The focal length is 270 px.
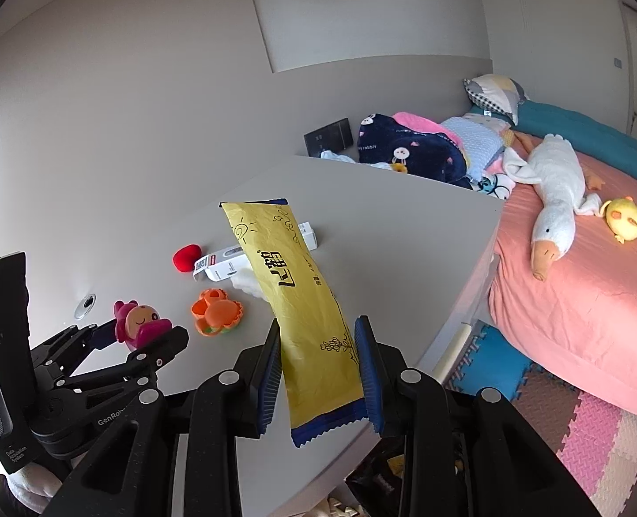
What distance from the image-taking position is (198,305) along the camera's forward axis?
0.932 feet

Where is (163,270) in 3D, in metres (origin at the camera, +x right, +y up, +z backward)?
(-0.250, -0.019, -0.385)

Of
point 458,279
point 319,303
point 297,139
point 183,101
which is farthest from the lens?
point 297,139

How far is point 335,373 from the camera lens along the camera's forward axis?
9.9 cm

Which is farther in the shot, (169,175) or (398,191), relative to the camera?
(169,175)

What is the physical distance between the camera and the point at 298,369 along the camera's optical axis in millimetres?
100

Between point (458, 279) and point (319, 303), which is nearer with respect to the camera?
point (319, 303)

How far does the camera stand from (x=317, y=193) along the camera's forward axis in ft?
1.50

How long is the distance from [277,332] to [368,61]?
0.89 metres

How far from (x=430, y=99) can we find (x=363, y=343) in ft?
4.27

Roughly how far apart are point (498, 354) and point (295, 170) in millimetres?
974

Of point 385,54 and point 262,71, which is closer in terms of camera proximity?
point 262,71

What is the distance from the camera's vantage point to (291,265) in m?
0.13

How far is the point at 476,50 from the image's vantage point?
135.5 cm

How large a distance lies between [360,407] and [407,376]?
0.103 ft

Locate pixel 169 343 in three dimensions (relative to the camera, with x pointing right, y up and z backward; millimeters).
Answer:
(-102, -58, -160)

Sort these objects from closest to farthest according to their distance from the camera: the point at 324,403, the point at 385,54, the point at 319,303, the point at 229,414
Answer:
the point at 229,414 < the point at 324,403 < the point at 319,303 < the point at 385,54

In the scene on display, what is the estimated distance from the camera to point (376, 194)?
41.5 centimetres

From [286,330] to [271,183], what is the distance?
470 millimetres

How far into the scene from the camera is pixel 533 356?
69.2 cm

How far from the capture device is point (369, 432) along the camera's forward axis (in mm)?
182

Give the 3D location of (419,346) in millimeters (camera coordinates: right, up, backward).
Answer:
(87, -77, -216)

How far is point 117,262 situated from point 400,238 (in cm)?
50.8
